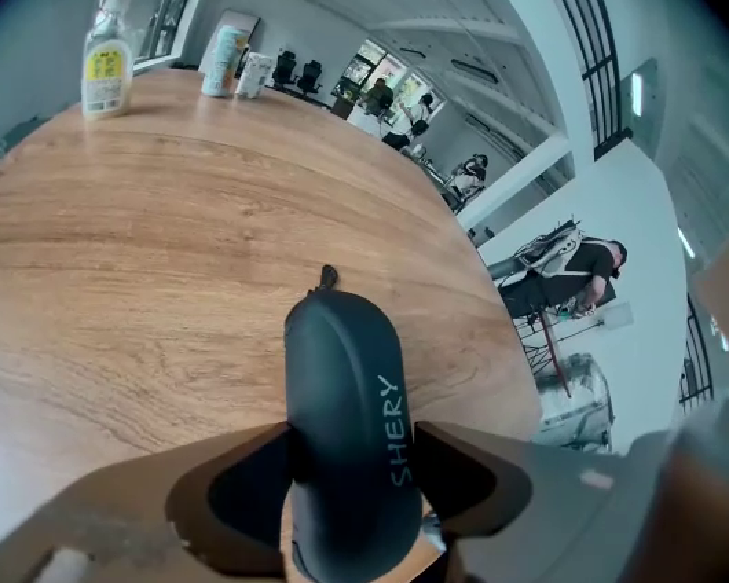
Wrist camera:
[request] How far away does pixel 246,333 sit from the point where this was shot, in centimetres?
[reply] 11.7
[request] I'd like the distance from the camera to the case @ 350,428. Use centimetres.
[reply] 8.4
[request] Depth to pixel 339,233, please. Use centimetres.
[reply] 23.1
[request] Measure pixel 509,450 to the case @ 350,428, straight line. Use centimetres.
[reply] 6.8
[request] Work out which of pixel 509,450 and pixel 281,426 is closer to the camera.
[reply] pixel 509,450
